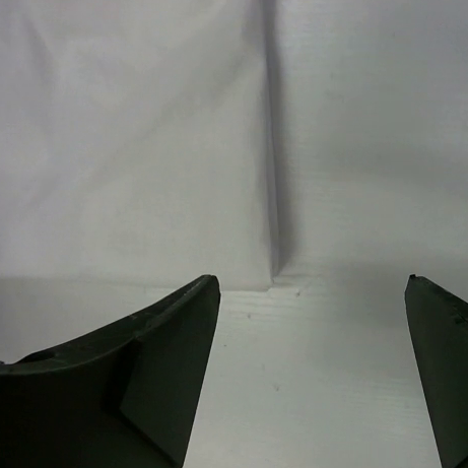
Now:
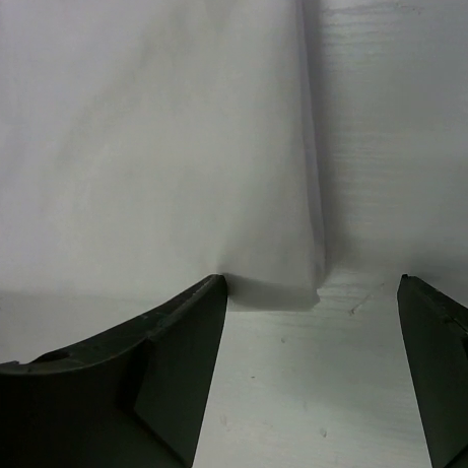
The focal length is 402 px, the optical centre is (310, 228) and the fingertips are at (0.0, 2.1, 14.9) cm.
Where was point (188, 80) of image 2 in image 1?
[191, 136]
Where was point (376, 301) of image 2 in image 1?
[317, 286]
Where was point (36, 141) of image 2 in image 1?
[73, 169]
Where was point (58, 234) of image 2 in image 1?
[82, 235]
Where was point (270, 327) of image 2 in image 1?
[238, 306]
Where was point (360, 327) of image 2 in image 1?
[305, 305]
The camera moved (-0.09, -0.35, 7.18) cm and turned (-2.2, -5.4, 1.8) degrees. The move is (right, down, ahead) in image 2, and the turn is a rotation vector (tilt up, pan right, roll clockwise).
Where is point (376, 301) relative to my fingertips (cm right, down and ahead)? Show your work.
In image 1: (317, 286)
Lens distortion: small
With the camera's turn undone = (317, 286) rotated by (2.2, 5.4, -1.8) degrees = (357, 270)
Shift in y = 270 - 301 = -31 px
Pixels from centre = 270 - 228 = 42 px
Depth = (focal length * move down - pixels from centre * move ahead) / shift = (402 * (-0.35) - 42 * 7.18) / (-31) = (-140.7 - 301.56) / (-31) = -442.26 / (-31) = 14.3 cm
Right of the camera = (x - centre x) * depth / focal length = (376 - 310) * 14.3 / 402 = 2.3 cm
Down from the camera = (y - centre y) * depth / focal length = (301 - 228) * 14.3 / 402 = 2.6 cm
Offset = (right, down, depth) - fingertips = (2.3, 2.6, 14.3) - (0.0, 2.1, 14.9) = (2.3, 0.5, -0.6) cm
Would closing now pinch that exact spot? maybe
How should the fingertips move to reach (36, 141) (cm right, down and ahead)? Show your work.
In image 1: (73, 169)
Lens distortion: small
With the camera's turn undone = (73, 169) rotated by (2.2, 5.4, -1.8) degrees = (118, 163)
Shift in x = 118 - 36 = 82 px
Pixels from centre = 118 - 310 = -192 px
Depth = (focal length * move right - pixels from centre * move ahead) / shift = (402 * (-0.09) - (-192) * 7.18) / 82 = (-36.18 - (-1378.56)) / 82 = 1342.38 / 82 = 16.4 cm
Right of the camera ≈ -11.4 cm
Down from the camera ≈ -3.6 cm
Offset = (right, down, depth) - fingertips = (-11.4, -3.6, 16.4) - (0.0, 2.1, 14.9) = (-11.4, -5.7, 1.5) cm
Would closing now pinch that exact spot? no
